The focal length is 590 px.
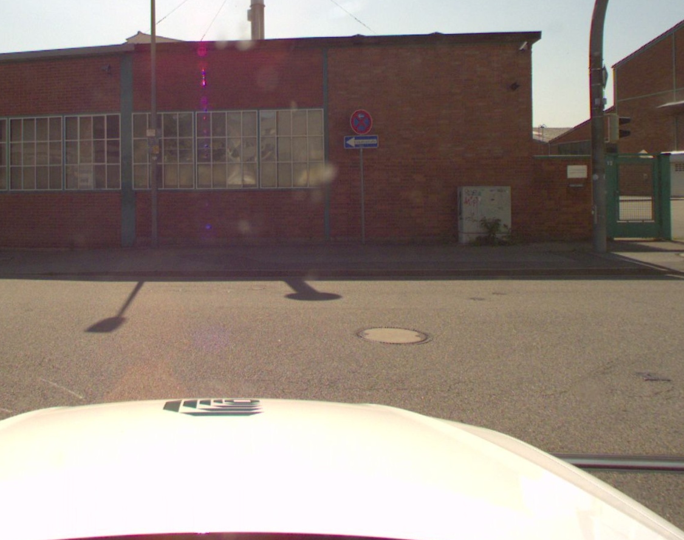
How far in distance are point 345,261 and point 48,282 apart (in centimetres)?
587

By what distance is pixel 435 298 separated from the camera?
9052mm

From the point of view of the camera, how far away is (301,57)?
1440 cm

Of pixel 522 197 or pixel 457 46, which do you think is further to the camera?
pixel 522 197

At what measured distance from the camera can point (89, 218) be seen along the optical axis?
14.4 meters

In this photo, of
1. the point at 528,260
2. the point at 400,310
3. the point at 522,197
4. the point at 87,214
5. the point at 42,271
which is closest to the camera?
the point at 400,310

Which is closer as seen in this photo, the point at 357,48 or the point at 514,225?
the point at 357,48

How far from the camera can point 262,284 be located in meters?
10.1

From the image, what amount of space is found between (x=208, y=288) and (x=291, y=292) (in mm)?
1406

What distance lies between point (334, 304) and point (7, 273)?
6.97 meters

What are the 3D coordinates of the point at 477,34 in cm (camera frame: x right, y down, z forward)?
(320, -567, 1482)

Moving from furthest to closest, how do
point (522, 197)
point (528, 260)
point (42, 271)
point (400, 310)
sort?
point (522, 197), point (528, 260), point (42, 271), point (400, 310)

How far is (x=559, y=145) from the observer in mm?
41950

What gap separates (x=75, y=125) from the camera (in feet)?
47.0

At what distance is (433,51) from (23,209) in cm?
1137

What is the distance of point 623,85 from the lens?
118 ft

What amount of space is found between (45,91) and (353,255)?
902cm

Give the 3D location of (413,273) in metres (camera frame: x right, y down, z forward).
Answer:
(1.22, 0.02, 11.69)

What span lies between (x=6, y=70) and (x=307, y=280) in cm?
1030

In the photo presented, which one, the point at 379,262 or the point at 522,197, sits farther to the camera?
the point at 522,197

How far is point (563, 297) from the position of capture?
366 inches

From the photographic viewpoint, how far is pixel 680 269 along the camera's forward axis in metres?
12.8

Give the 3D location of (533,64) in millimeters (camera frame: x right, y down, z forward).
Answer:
(4536, -5002, 15266)
